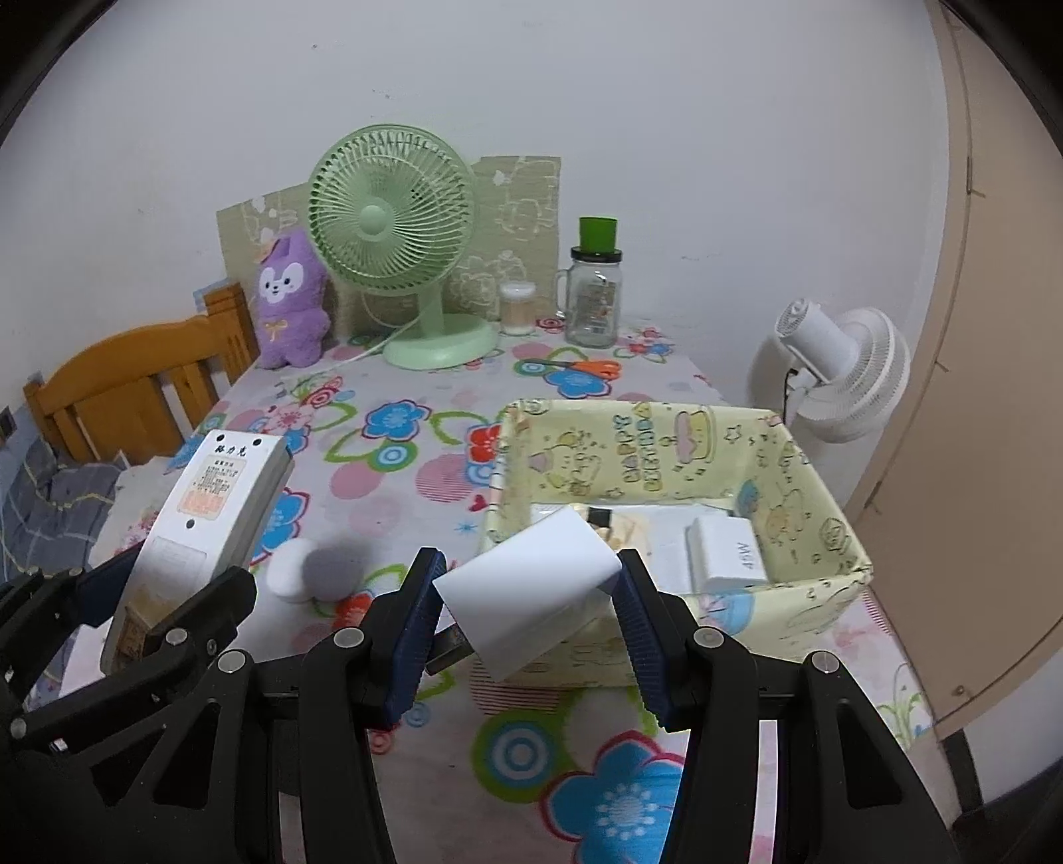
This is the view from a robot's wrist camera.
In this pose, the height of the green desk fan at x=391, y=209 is 30cm.
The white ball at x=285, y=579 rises 2cm from the table.
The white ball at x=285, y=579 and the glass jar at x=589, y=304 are 49cm apart.
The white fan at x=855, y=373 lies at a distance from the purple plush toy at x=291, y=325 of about 94cm.
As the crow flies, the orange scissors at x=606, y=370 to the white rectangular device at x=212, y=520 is 48cm.
